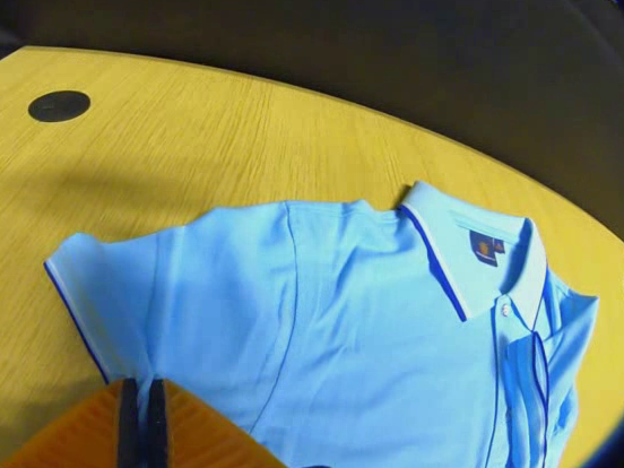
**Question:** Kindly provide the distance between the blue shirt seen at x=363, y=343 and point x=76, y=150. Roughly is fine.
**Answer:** 0.23m

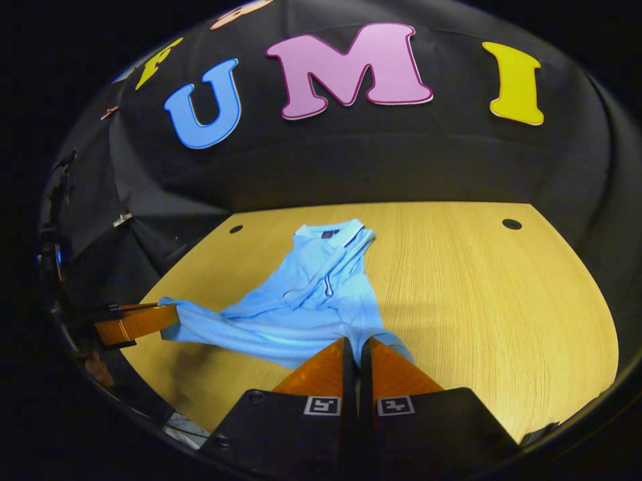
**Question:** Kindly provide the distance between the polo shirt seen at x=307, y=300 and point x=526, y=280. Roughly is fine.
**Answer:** 0.37m

